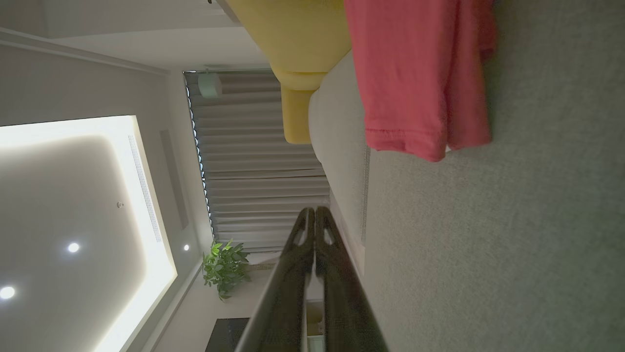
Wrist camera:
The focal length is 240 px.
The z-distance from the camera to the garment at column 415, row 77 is 6.0in.
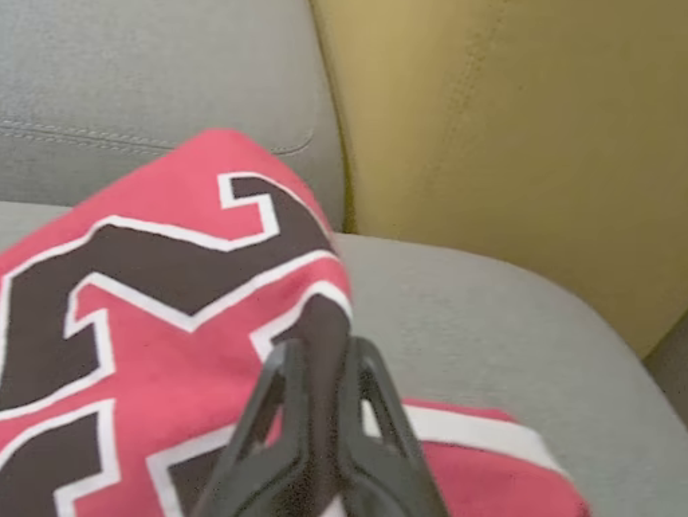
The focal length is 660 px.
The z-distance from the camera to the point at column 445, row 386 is 11.4in.
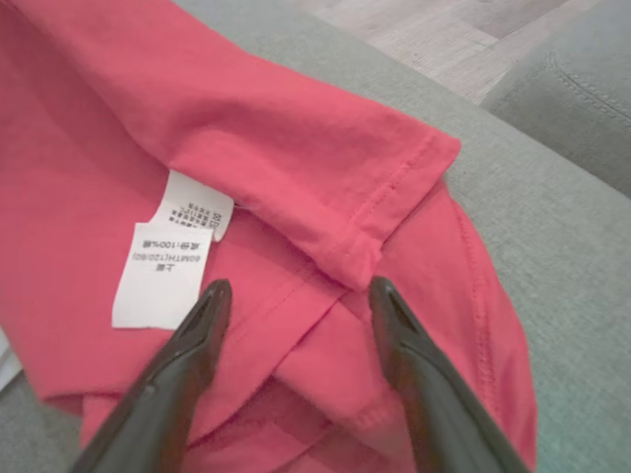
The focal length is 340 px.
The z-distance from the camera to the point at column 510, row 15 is 41.4in.
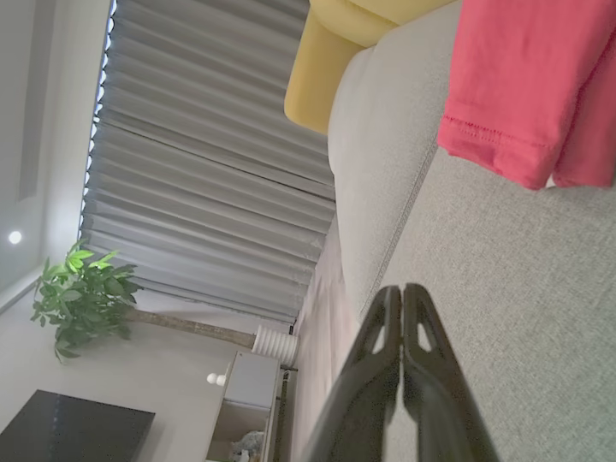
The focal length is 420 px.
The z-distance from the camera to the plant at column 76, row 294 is 124.5in.
